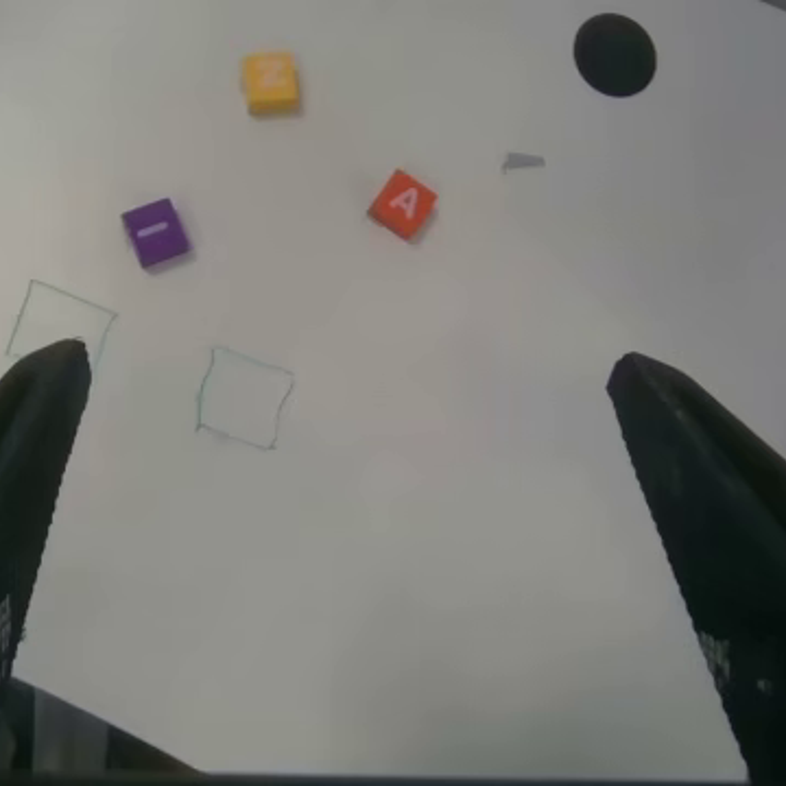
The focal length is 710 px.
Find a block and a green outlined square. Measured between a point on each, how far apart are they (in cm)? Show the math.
Block: pixel (267, 66), depth ≈ 41.9 cm
Green outlined square: pixel (60, 315), depth ≈ 40.5 cm
Gap across the image ≈ 19.0 cm
Depth gap = 41.9 - 40.5 = 1.4 cm
Total distance = √(gap across the image² + depth gap²) = √(19.0² + 1.4²) = 19.1 cm
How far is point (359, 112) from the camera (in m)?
0.44
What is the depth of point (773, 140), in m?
0.48
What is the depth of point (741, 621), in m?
0.09
